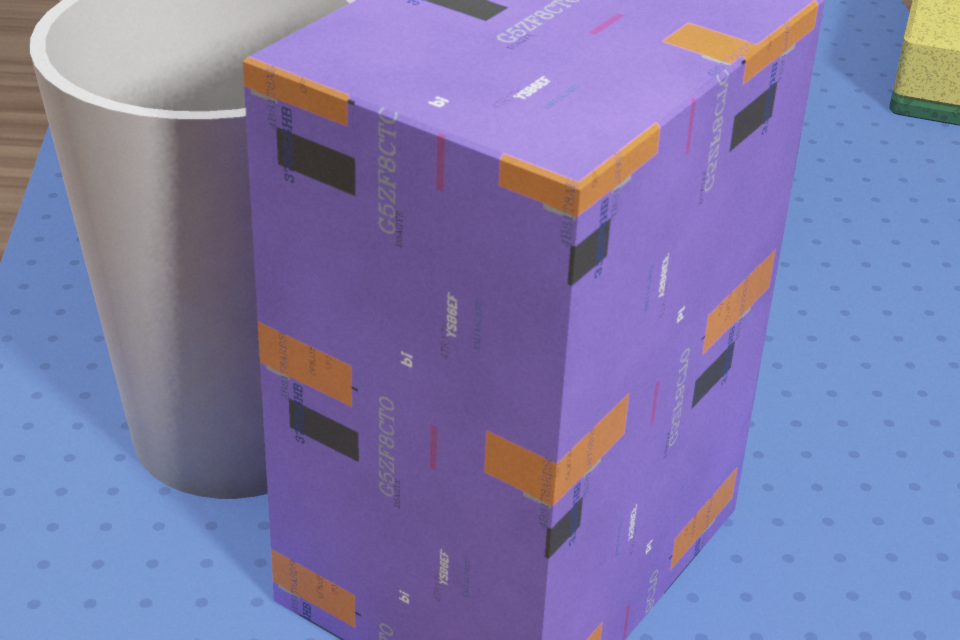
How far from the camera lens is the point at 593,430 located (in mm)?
278

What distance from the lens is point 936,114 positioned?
1.737ft

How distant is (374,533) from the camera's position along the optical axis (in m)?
0.309

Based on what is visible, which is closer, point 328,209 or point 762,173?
point 328,209

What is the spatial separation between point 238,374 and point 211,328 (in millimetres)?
15

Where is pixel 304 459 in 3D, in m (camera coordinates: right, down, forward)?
(-0.035, 0.027, 0.311)

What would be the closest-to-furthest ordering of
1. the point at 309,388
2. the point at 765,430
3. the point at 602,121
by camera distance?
1. the point at 602,121
2. the point at 309,388
3. the point at 765,430

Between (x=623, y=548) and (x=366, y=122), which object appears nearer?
(x=366, y=122)

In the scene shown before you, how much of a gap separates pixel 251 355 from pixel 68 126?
63 millimetres

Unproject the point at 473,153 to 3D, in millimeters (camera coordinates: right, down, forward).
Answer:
(-1, -26, 246)

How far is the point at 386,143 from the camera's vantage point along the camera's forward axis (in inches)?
10.09

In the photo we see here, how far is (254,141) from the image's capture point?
0.275 meters

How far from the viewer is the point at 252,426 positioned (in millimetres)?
355

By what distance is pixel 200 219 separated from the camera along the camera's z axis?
315 millimetres

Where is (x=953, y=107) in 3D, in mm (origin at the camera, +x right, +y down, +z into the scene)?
(158, -71, 528)

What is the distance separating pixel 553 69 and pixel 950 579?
0.165 metres

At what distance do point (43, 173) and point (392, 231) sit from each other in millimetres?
251

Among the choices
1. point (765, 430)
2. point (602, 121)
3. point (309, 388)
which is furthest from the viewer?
point (765, 430)

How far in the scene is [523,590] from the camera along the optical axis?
0.954 ft

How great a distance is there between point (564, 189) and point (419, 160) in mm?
28

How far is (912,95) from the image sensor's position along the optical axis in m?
0.528

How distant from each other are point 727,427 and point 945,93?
9.04 inches
